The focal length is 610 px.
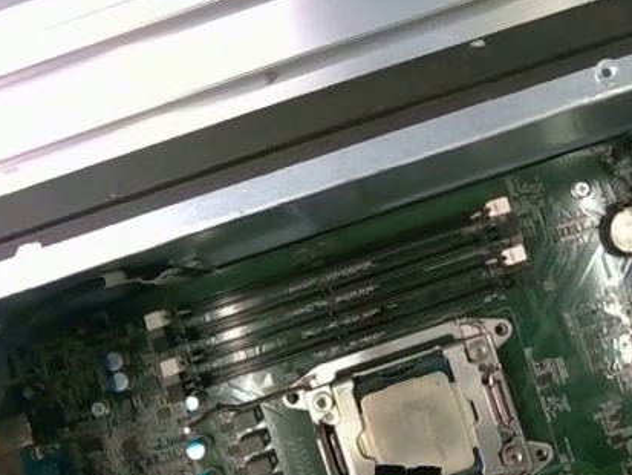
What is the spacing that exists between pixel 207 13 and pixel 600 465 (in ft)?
0.90

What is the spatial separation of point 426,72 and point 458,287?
15.5 cm

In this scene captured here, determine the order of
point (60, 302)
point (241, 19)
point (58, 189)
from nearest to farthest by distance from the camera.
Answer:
1. point (58, 189)
2. point (60, 302)
3. point (241, 19)

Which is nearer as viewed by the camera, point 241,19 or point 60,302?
point 60,302

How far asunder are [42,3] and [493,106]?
27.4cm

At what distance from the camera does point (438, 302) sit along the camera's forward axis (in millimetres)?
255

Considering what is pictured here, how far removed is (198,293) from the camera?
26.8cm

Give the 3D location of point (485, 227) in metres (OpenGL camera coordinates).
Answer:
(0.072, 0.004, -0.252)

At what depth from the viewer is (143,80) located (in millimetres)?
305

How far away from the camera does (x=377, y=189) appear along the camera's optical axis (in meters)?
0.21

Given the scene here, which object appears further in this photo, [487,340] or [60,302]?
[487,340]

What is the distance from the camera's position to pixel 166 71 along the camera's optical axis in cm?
30.4

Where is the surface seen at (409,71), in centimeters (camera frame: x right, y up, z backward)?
(1.8, 3.1, -11.4)

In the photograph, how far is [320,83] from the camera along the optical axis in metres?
0.30

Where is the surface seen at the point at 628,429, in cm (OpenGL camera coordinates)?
(13.3, -8.2, -24.5)

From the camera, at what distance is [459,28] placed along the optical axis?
290 mm

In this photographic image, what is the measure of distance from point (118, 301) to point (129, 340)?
0.02 metres

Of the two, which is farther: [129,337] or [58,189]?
[129,337]

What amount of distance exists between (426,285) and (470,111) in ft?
0.49

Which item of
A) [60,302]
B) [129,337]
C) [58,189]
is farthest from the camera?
[129,337]

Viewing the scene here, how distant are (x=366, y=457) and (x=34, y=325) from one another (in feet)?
0.46

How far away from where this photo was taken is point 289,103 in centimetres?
11.6

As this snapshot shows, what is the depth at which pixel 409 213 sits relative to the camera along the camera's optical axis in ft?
0.85
